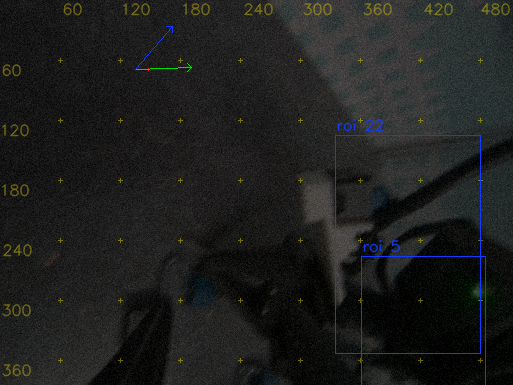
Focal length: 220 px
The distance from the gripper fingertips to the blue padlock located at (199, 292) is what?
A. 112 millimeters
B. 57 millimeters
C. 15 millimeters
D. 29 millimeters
A
